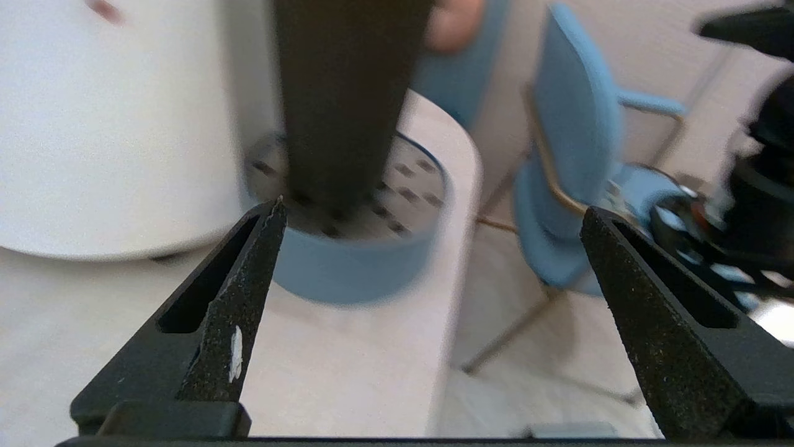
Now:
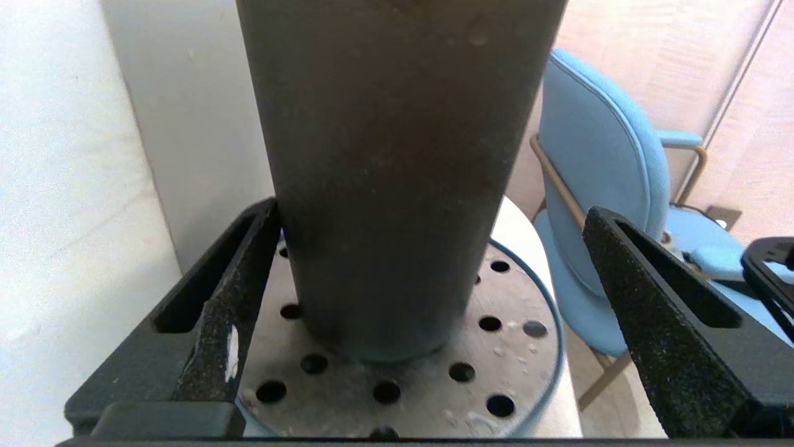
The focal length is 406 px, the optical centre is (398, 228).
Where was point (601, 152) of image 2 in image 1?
[570, 106]
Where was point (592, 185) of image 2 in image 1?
[560, 135]
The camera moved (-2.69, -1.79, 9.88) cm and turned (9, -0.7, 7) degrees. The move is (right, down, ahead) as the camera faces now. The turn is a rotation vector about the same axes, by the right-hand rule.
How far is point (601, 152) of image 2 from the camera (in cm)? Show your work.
Same point in image 1: (570, 106)
Lens distortion: small
Without the rotation = (570, 106) rotated by (-9, 0.7, -7) degrees = (557, 153)
Shift in x = 557 - 601 = -44 px
Pixels from centre = 557 - 398 = 159 px
Depth = (focal length * move right - pixels from centre * move ahead) / shift = (406 * (-2.69) - 159 * 9.88) / (-44) = (-1092.14 - 1570.92) / (-44) = -2663.06 / (-44) = 60.5 cm
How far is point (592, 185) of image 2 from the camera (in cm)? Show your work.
Same point in image 1: (560, 135)
Lens distortion: small
Without the rotation = (560, 135) rotated by (-9, 0.7, -7) degrees = (553, 181)
Shift in x = 553 - 592 = -39 px
Pixels from centre = 553 - 398 = 155 px
Depth = (focal length * move right - pixels from centre * move ahead) / shift = (406 * (-2.69) - 155 * 9.88) / (-39) = (-1092.14 - 1531.4) / (-39) = -2623.54 / (-39) = 67.3 cm
